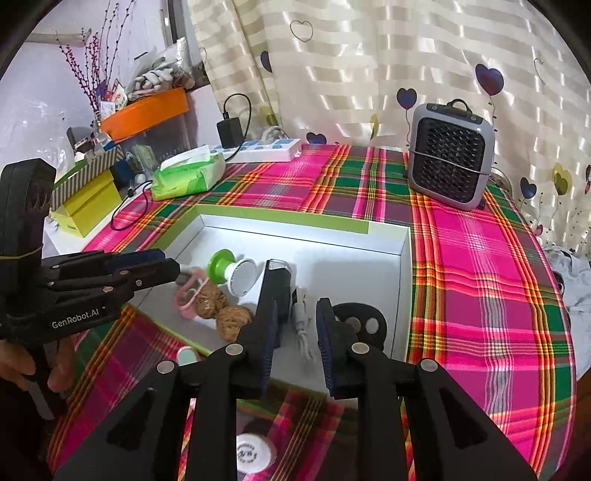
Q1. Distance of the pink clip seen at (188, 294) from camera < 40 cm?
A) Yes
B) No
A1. A

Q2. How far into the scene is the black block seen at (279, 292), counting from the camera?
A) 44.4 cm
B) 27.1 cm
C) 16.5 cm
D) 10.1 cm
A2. C

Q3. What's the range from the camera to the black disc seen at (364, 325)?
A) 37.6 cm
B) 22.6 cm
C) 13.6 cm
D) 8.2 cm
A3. C

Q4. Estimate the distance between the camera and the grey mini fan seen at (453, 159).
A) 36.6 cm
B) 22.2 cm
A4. B

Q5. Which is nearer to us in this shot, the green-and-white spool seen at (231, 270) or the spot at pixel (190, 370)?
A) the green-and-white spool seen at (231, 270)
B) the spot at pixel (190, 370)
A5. B

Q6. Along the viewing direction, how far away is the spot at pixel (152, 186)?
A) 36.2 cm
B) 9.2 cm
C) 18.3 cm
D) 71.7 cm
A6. A

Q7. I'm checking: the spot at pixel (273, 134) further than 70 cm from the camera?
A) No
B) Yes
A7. A

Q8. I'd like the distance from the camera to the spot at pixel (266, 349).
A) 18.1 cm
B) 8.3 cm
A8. B

